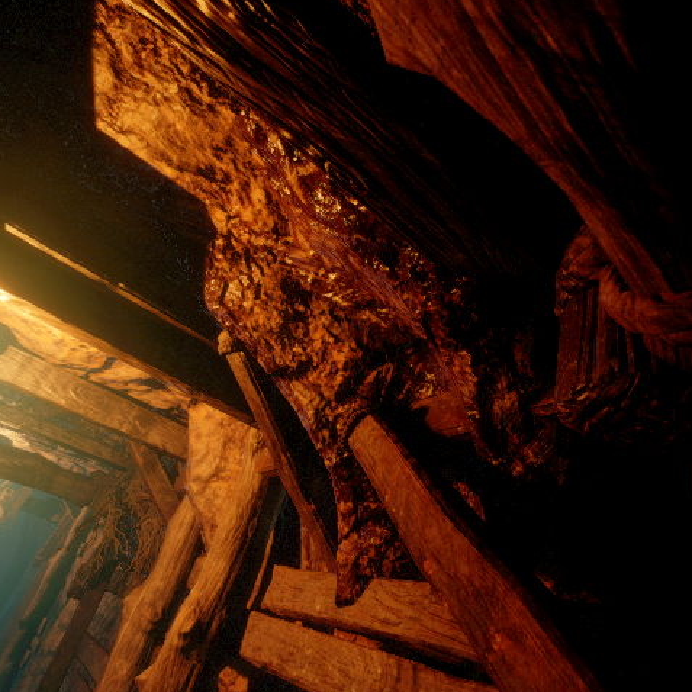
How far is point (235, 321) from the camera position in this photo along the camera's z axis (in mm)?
2344

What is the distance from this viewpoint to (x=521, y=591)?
102 cm

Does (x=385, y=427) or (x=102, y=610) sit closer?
(x=385, y=427)

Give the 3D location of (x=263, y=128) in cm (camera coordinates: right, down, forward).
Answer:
(-27, -69, 156)

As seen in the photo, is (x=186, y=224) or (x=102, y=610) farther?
(x=102, y=610)

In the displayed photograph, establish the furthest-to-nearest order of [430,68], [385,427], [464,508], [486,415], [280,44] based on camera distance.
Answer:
[385,427], [486,415], [464,508], [280,44], [430,68]

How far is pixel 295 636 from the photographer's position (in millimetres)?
2190

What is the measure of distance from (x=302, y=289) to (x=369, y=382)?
0.53 m

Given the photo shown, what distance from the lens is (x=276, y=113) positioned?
1218 millimetres

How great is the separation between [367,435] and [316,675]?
1.12 meters

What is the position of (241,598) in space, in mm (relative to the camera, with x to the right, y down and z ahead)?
(-626, 1515, 2660)

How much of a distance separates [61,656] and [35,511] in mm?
6794

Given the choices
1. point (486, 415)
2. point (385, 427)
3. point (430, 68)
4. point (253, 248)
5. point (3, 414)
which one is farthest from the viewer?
point (3, 414)

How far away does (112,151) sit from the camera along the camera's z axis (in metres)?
2.05

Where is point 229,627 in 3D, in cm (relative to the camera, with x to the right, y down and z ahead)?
(-67, 164, 256)

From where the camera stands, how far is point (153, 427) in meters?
4.11

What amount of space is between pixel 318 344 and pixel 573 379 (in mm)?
1368

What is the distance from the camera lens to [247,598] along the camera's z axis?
2.71 m

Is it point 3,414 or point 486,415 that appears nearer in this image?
point 486,415

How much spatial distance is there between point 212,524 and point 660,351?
3.39 metres

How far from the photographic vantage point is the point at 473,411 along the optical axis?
5.14 ft

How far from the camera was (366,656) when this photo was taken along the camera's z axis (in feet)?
5.82

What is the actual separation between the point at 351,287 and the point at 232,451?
2.11 meters
